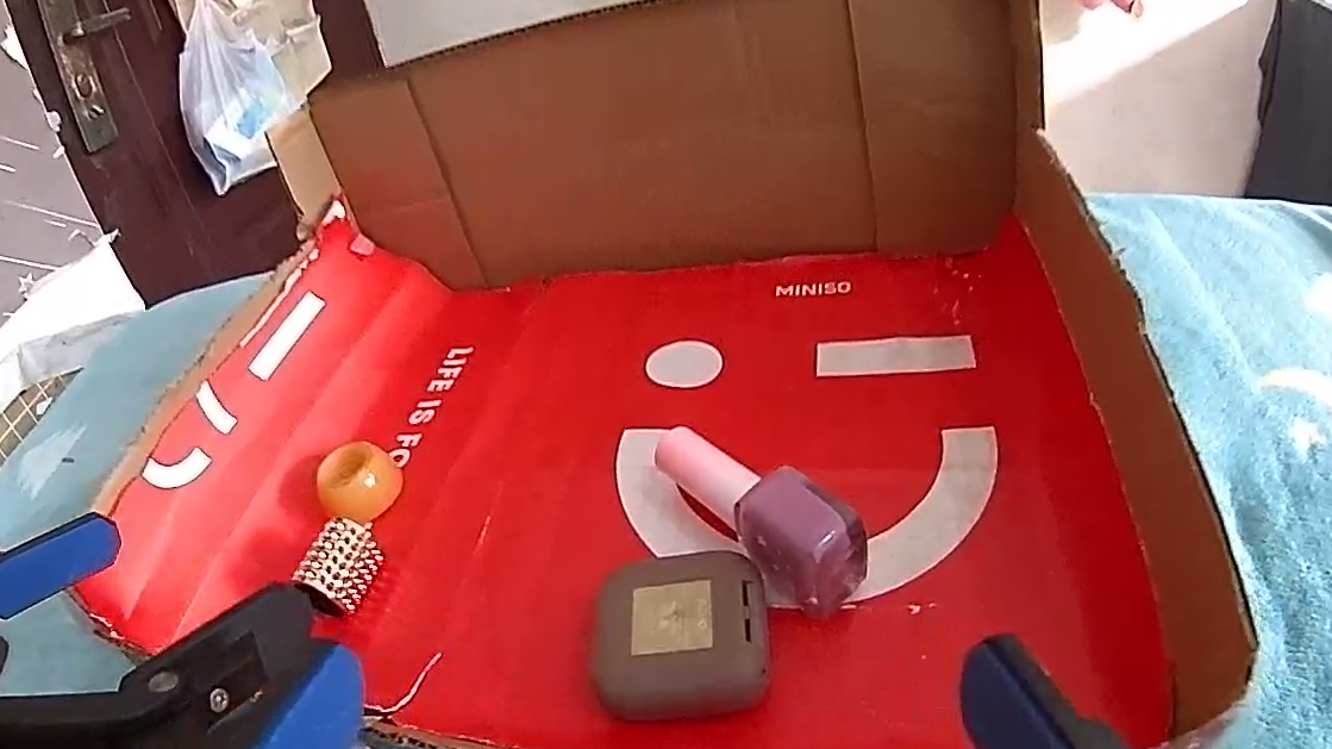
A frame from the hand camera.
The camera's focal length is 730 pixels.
Starting above the taupe square compact at (680, 647), does the gripper need to move right in the image to reach the orange ball at (362, 480)? -> no
If you stood facing the lens, would the orange ball at (362, 480) be on your right compared to the purple nail polish bottle at (806, 540)? -> yes
